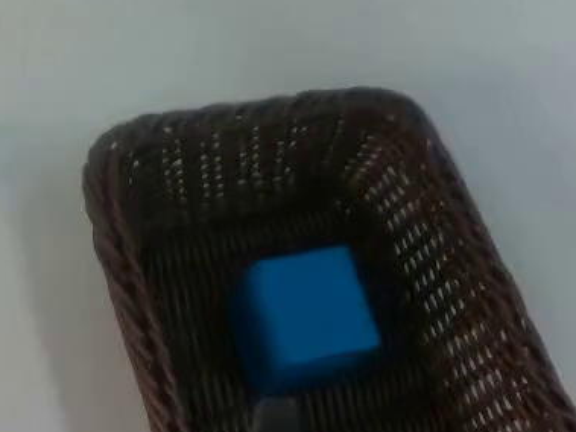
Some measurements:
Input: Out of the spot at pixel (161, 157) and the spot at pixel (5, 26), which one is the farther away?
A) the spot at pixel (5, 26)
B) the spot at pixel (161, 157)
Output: A
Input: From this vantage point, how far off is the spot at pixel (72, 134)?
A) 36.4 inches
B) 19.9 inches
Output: B
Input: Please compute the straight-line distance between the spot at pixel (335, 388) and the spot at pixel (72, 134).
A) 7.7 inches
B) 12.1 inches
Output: A
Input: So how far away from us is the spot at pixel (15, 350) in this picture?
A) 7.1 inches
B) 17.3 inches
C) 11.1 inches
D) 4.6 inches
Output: B
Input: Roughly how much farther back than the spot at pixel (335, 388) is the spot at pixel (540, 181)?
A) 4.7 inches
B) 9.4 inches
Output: A
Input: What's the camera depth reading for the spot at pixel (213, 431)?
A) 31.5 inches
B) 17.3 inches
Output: B
